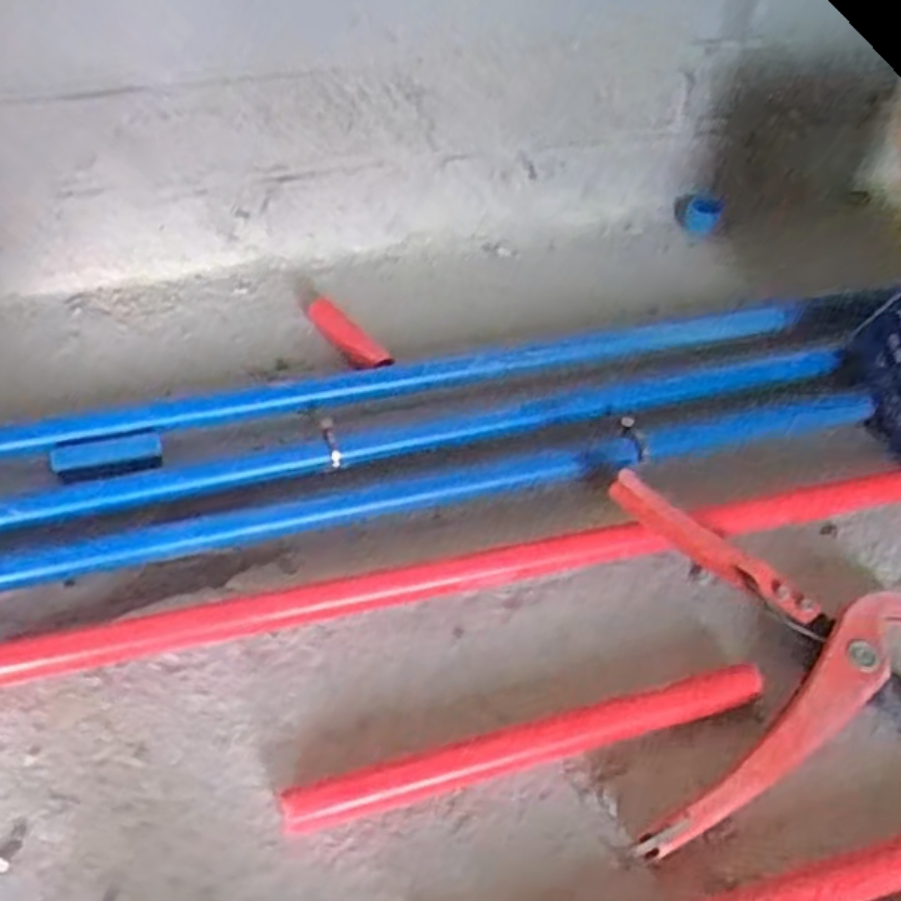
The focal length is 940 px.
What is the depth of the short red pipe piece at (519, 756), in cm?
45.1
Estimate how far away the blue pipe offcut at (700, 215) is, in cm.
77.5
